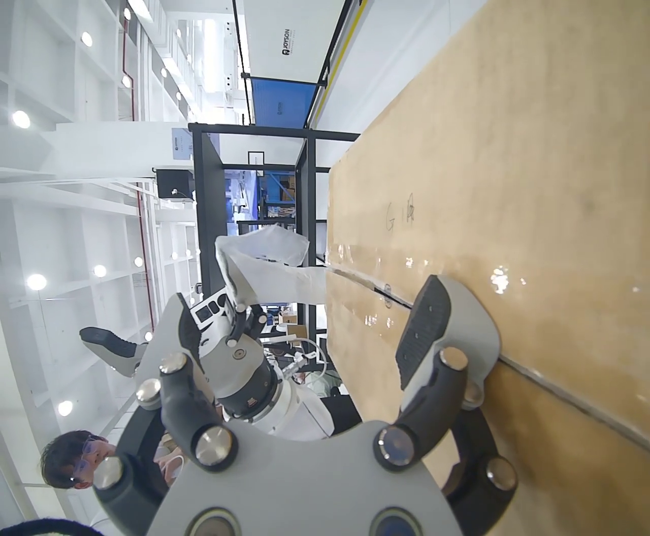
A string stretched from the spot at (440, 320) to the spot at (107, 194) would measure 518.8 centimetres.
Out of the spot at (169, 130) and the spot at (107, 194), closest to the camera is the spot at (169, 130).
The estimated depth of the spot at (440, 320) from the camera is 8.3 centimetres.
From the viewpoint, the spot at (142, 106) is farther than the spot at (150, 435) by approximately 366.1 centimetres.
The spot at (447, 206) appears at a camera distance of 10.0 centimetres.
Measured in 3D, the distance from the spot at (142, 106) to the spot at (492, 401) is 534.5 centimetres.
The z-distance from the camera to the spot at (492, 401) is 8.3 centimetres.
